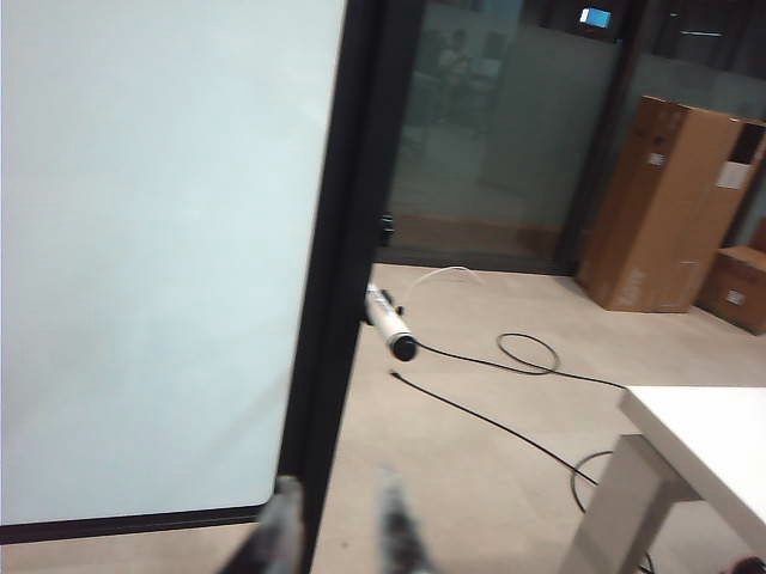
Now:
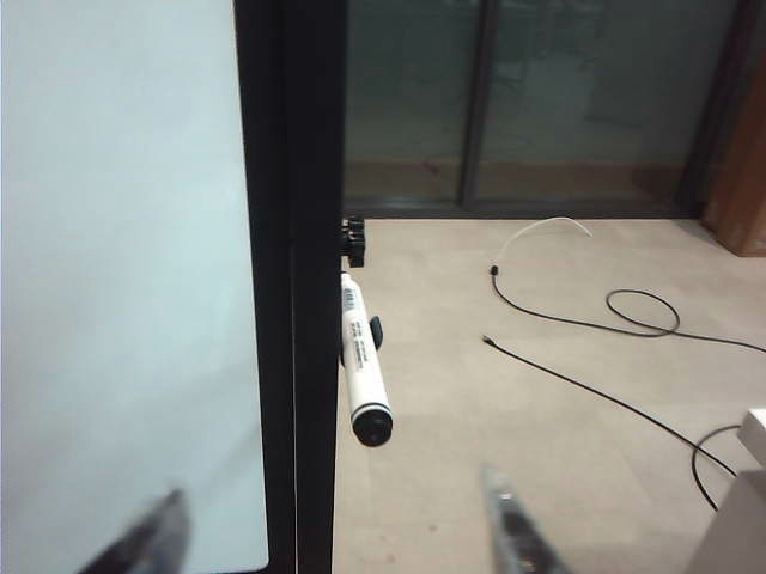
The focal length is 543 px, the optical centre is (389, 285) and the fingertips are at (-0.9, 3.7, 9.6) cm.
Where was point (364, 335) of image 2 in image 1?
[382, 298]
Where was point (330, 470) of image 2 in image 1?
[340, 407]
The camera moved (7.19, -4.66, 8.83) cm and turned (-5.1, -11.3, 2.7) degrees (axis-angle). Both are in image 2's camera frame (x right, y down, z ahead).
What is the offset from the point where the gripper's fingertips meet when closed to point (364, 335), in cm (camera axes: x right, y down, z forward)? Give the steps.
In image 1: (382, 298)
Lens distortion: small
With the camera's turn undone = (382, 298) rotated by (5.1, 11.3, -2.7) degrees = (490, 247)
Shift in x = 490 - 364 = 126 px
Pixels from centre = 490 - 389 = 101 px
Depth = (focal length * move right - pixels from centre * move ahead) / shift = (543 * 7.19 - 101 * 8.83) / 126 = (3904.17 - 891.83) / 126 = 3012.34 / 126 = 23.9 cm
Right of the camera = (x - centre x) * depth / focal length = (364 - 389) * 23.9 / 543 = -1.1 cm
Down from the camera = (y - centre y) * depth / focal length = (335 - 285) * 23.9 / 543 = 2.2 cm
Offset = (right, down, depth) - fingertips = (-1.1, 2.2, 23.9) - (-0.9, 3.7, 9.6) = (-0.2, -1.5, 14.3) cm
Would the fingertips close on that exact spot? no
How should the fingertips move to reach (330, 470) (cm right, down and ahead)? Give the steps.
In image 1: (340, 407)
Lens distortion: small
With the camera's turn undone = (340, 407) rotated by (5.1, 11.3, -2.7) degrees = (452, 357)
Shift in x = 452 - 330 = 122 px
Pixels from centre = 452 - 389 = 63 px
Depth = (focal length * move right - pixels from centre * move ahead) / shift = (543 * 7.19 - 63 * 8.83) / 122 = (3904.17 - 556.29) / 122 = 3347.88 / 122 = 27.4 cm
Right of the camera = (x - centre x) * depth / focal length = (330 - 389) * 27.4 / 543 = -3.0 cm
Down from the camera = (y - centre y) * depth / focal length = (470 - 285) * 27.4 / 543 = 9.3 cm
Offset = (right, down, depth) - fingertips = (-3.0, 9.3, 27.4) - (-0.9, 3.7, 9.6) = (-2.1, 5.6, 17.8) cm
Would the fingertips close on that exact spot? no
